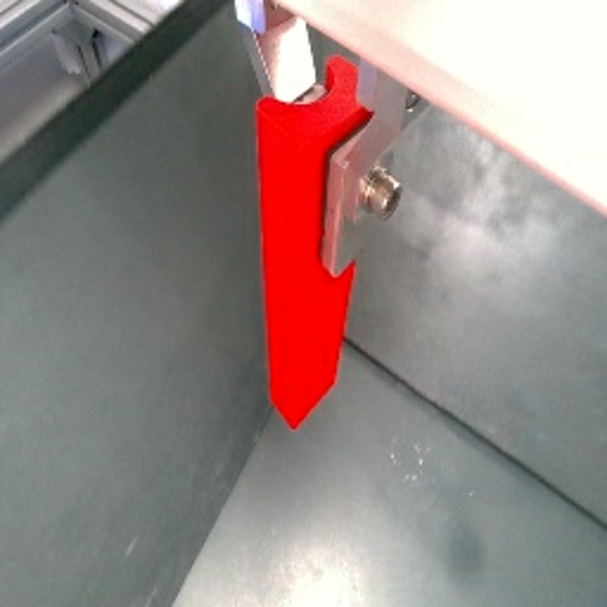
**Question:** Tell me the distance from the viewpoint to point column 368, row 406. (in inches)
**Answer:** That's 14 inches.

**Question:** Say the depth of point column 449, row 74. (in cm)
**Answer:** Point column 449, row 74 sits about 7 centimetres away.

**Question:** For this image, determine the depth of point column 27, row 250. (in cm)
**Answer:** That's 20 centimetres.

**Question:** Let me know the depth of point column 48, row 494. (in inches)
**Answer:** Maybe 8 inches.

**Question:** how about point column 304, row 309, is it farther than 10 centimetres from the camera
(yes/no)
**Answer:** Yes

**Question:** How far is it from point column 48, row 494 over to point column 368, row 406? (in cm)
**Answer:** Estimated: 25 centimetres.

